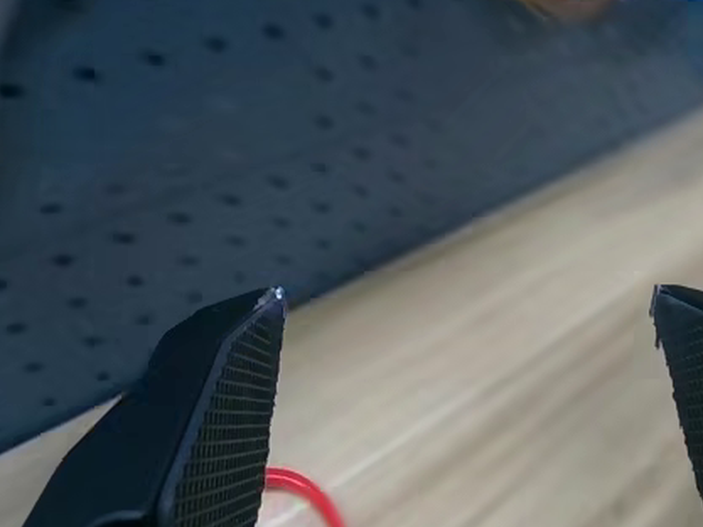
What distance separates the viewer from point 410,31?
0.29 metres

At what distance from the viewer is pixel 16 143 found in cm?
22.4

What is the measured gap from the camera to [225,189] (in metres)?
0.29

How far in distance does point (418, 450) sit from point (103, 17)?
0.21 m

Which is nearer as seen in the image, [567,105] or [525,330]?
[525,330]

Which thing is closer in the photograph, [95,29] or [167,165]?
[95,29]

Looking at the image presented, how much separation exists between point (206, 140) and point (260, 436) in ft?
0.63

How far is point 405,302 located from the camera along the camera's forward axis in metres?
0.37

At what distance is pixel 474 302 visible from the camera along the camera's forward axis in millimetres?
368

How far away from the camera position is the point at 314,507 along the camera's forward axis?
0.919ft

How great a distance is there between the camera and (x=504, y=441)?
0.995ft

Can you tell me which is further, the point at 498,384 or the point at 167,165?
the point at 498,384

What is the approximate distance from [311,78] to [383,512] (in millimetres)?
183

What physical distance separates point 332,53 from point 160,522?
0.24 meters

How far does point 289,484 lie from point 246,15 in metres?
0.19

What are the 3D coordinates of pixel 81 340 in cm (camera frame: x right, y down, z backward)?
(-11.4, 3.3, -29.6)

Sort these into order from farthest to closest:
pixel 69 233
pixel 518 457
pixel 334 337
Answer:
pixel 334 337, pixel 518 457, pixel 69 233

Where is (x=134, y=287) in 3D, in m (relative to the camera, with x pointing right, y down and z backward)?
(-0.092, 0.010, -0.293)

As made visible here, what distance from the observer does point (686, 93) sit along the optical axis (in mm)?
512

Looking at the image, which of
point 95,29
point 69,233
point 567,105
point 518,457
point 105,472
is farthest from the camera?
point 567,105

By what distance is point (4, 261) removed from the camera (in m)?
0.25

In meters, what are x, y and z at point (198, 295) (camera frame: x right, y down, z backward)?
(-0.070, 0.015, -0.317)

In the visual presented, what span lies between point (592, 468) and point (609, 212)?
7.96 inches
